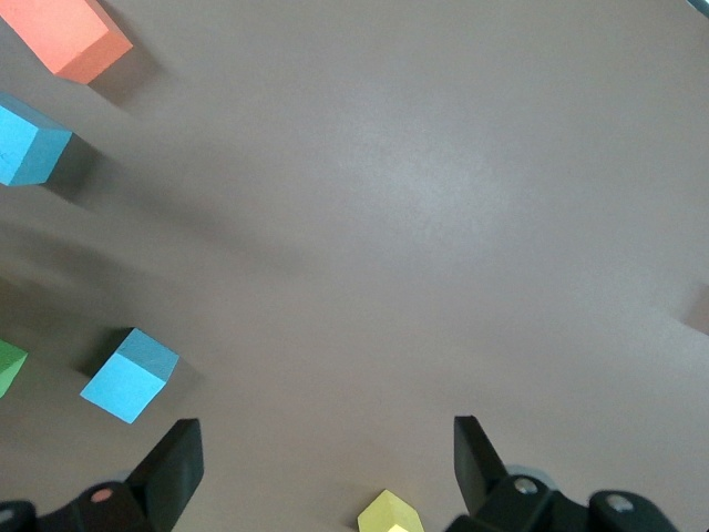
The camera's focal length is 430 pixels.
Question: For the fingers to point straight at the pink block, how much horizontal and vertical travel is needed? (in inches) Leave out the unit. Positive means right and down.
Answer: (-8.6, -8.9)

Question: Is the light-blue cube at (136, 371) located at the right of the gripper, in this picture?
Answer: No

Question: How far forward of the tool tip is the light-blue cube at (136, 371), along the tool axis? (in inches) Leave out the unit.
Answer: 10.2

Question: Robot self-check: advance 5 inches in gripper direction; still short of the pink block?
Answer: Yes

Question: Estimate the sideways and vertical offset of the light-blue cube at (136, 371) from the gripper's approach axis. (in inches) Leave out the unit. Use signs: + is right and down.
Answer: (-8.2, 3.0)

